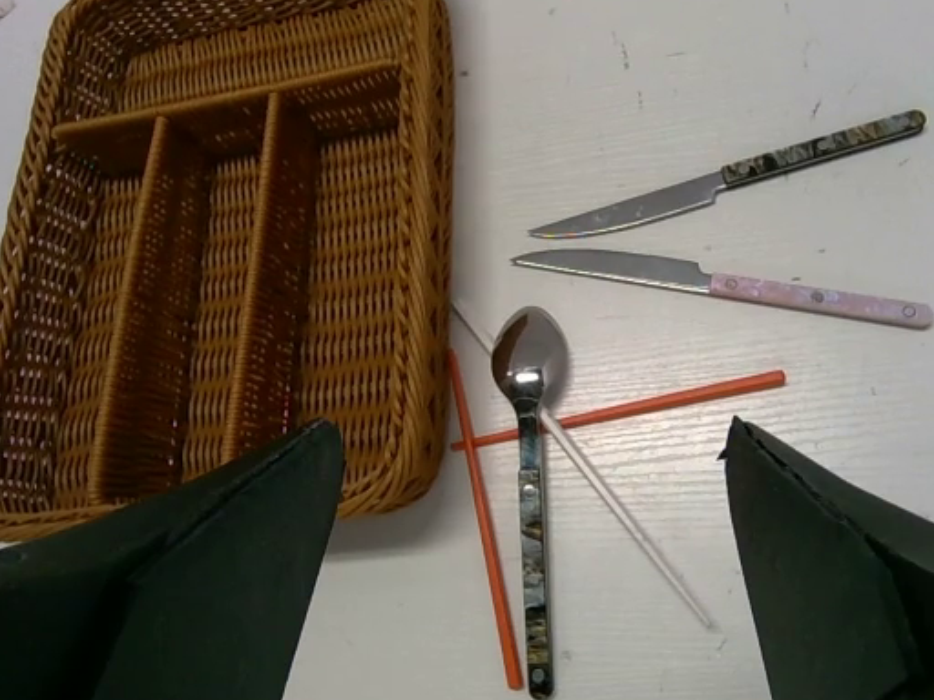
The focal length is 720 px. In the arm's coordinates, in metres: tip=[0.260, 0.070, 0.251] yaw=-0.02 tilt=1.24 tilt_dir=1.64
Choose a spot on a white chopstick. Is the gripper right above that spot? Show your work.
White chopstick: at (462, 310)
Spot straight below the gripper: (662, 542)
Gap right in the picture ≈ -0.115 m
Gap up in the picture ≈ 0.137 m
Picture right, in the arm's axes = (cos(yaw), sin(yaw)) = (cos(-0.02), sin(-0.02)) = (1.000, -0.020)
Picture up, in the arm's axes = (-sin(yaw), cos(yaw)) = (0.020, 1.000)
Move = gap right × picture right + gap up × picture up = -0.115 × (1.000, -0.020) + 0.137 × (0.020, 1.000) = (-0.112, 0.139) m
New position = tip + move = (0.260, 0.070) + (-0.112, 0.139) = (0.148, 0.209) m
Length of the move = √((-0.112)² + 0.139²) = 0.179 m
Lined up (within 0.02 m)? 0.179 ≥ 0.02, so no
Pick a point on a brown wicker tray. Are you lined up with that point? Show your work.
Brown wicker tray: at (223, 274)
Spot straight below the gripper: (662, 542)
Gap right in the picture ≈ -0.286 m
Gap up in the picture ≈ 0.176 m
Picture right, in the arm's axes = (cos(yaw), sin(yaw)) = (cos(-0.02), sin(-0.02)) = (1.000, -0.020)
Picture up, in the arm's axes = (-sin(yaw), cos(yaw)) = (0.020, 1.000)
Move = gap right × picture right + gap up × picture up = -0.286 × (1.000, -0.020) + 0.176 × (0.020, 1.000) = (-0.282, 0.182) m
New position = tip + move = (0.260, 0.070) + (-0.282, 0.182) = (-0.022, 0.252) m
Length of the move = √((-0.282)² + 0.182²) = 0.336 m
Lined up (within 0.02 m)? 0.336 ≥ 0.02, so no
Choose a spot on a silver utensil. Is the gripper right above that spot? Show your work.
Silver utensil: at (531, 356)
Spot straight below the gripper: (662, 542)
Gap right in the picture ≈ -0.070 m
Gap up in the picture ≈ 0.104 m
Picture right, in the arm's axes = (cos(yaw), sin(yaw)) = (cos(-0.02), sin(-0.02)) = (1.000, -0.020)
Picture up, in the arm's axes = (-sin(yaw), cos(yaw)) = (0.020, 1.000)
Move = gap right × picture right + gap up × picture up = -0.070 × (1.000, -0.020) + 0.104 × (0.020, 1.000) = (-0.068, 0.105) m
New position = tip + move = (0.260, 0.070) + (-0.068, 0.105) = (0.192, 0.175) m
Length of the move = √((-0.068)² + 0.105²) = 0.125 m
Lined up (within 0.02 m)? 0.125 ≥ 0.02, so no
